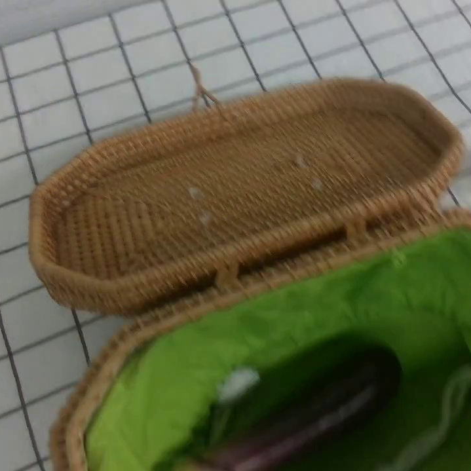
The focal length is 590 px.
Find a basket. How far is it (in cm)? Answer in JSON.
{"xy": [206, 194], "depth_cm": 40.4}
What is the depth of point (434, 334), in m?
0.363
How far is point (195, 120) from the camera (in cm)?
43.7
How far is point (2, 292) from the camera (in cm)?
42.5
